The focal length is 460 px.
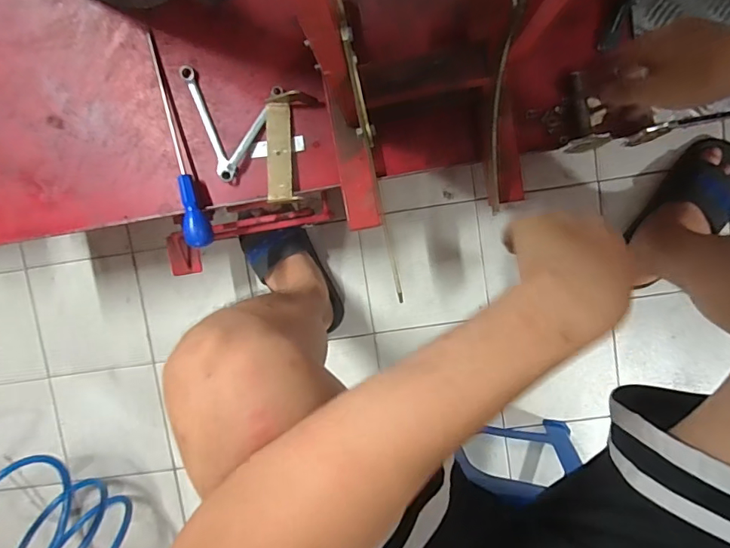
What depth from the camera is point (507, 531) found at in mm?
431

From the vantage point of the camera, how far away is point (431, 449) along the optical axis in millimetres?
230

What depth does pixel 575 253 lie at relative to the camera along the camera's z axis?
0.899ft

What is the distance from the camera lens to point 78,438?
82.1 cm

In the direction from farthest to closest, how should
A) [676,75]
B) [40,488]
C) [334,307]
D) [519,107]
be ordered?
[40,488], [334,307], [519,107], [676,75]

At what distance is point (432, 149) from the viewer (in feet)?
1.966

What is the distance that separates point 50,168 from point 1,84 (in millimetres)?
118

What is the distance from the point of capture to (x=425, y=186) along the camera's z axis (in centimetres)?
78.0

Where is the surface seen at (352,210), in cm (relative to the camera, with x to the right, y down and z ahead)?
(-1.5, -7.8, 57.6)

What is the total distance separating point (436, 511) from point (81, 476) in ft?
2.391

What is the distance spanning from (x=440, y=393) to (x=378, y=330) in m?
0.559

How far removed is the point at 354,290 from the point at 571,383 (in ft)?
1.329

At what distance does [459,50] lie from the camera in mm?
493

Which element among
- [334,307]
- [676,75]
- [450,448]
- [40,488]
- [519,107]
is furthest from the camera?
[40,488]

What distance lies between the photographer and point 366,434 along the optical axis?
0.233 metres

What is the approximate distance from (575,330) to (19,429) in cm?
96.1

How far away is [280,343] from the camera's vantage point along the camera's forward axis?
29.4 cm

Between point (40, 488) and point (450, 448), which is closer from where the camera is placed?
point (450, 448)

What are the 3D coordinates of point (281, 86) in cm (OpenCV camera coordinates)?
(-10.5, -23.6, 58.5)

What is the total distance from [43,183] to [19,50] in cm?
16.6

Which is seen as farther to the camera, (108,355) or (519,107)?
(108,355)

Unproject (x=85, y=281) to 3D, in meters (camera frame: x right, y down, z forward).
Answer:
(-0.492, 0.014, 0.809)

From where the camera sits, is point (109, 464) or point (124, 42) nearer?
point (124, 42)
